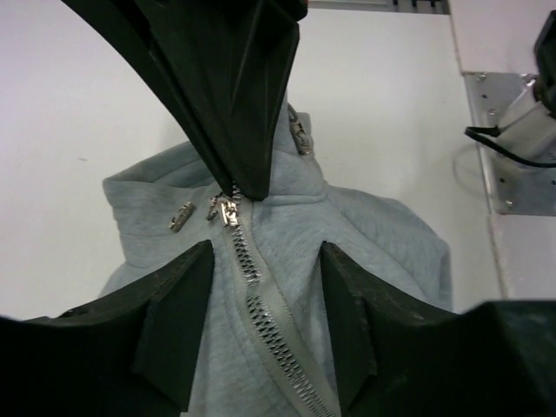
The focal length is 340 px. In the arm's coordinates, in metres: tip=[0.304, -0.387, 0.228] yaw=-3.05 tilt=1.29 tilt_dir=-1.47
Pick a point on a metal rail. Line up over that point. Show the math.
Metal rail: at (521, 193)
Going straight down, the gripper lands at: (265, 251)
Error right in the image: about 0.276 m
Error up in the image: about 0.129 m
Image right, in the arm's axes = (cos(yaw), sin(yaw)) = (cos(-3.05), sin(-3.05)) = (-0.996, -0.091)
Image up, in the arm's axes = (-sin(yaw), cos(yaw)) = (0.091, -0.996)
Move = error right * image right + error up * image up = 0.276 * (-0.996, -0.091) + 0.129 * (0.091, -0.996) = (-0.263, -0.154) m
Goal = tip + move = (0.304, -0.387) + (-0.263, -0.154) = (0.041, -0.541) m
Length of the move = sqrt((-0.263)^2 + (-0.154)^2) = 0.305 m
Lined up to begin with (within 0.02 m)? 0.305 >= 0.02, so no
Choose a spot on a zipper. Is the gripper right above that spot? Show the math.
Zipper: at (269, 321)
Going straight down, the gripper lands at: (265, 251)
Error right in the image: about 0.002 m
Error up in the image: about -0.030 m
Image right, in the arm's axes = (cos(yaw), sin(yaw)) = (cos(-3.05), sin(-3.05)) = (-0.996, -0.091)
Image up, in the arm's axes = (-sin(yaw), cos(yaw)) = (0.091, -0.996)
Move = error right * image right + error up * image up = 0.002 * (-0.996, -0.091) + (-0.030) * (0.091, -0.996) = (-0.005, 0.030) m
Goal = tip + move = (0.304, -0.387) + (-0.005, 0.030) = (0.299, -0.357) m
Length of the move = sqrt((-0.005)^2 + 0.030^2) = 0.030 m
Lined up (within 0.02 m)? 0.030 >= 0.02, so no
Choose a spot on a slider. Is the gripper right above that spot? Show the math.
Slider: at (230, 213)
Going straight down, the gripper lands at: (265, 251)
Error right in the image: about -0.015 m
Error up in the image: about 0.014 m
Image right, in the arm's axes = (cos(yaw), sin(yaw)) = (cos(-3.05), sin(-3.05)) = (-0.996, -0.091)
Image up, in the arm's axes = (-sin(yaw), cos(yaw)) = (0.091, -0.996)
Move = error right * image right + error up * image up = -0.015 * (-0.996, -0.091) + 0.014 * (0.091, -0.996) = (0.016, -0.013) m
Goal = tip + move = (0.304, -0.387) + (0.016, -0.013) = (0.320, -0.400) m
Length of the move = sqrt(0.016^2 + (-0.013)^2) = 0.021 m
Lined up (within 0.02 m)? 0.021 >= 0.02, so no
